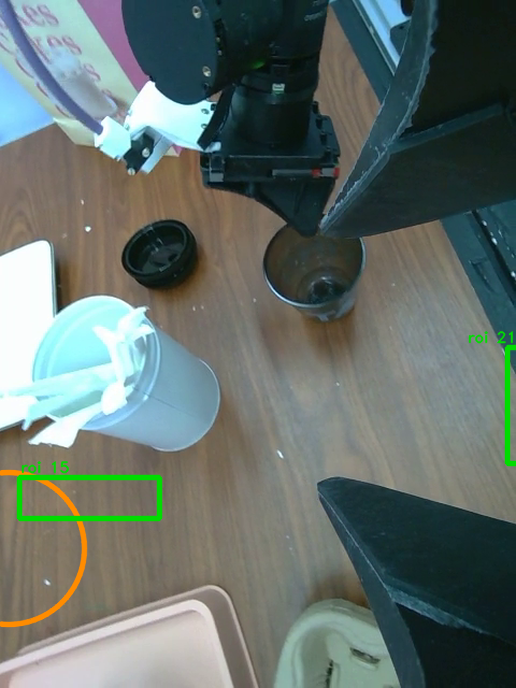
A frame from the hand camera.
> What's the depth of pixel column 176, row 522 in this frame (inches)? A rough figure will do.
16
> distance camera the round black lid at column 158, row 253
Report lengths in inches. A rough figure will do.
21
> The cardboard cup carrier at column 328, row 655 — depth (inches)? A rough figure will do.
12
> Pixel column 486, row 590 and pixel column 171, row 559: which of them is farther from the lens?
pixel column 171, row 559
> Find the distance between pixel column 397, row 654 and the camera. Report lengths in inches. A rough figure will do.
3
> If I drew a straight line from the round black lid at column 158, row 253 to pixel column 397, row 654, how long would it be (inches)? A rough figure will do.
20
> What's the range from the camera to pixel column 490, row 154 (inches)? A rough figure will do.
3
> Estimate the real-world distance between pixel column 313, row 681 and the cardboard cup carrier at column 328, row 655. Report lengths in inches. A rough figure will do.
1
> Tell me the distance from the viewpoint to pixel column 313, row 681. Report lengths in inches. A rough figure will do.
11
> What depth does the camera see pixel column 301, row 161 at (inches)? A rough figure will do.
11
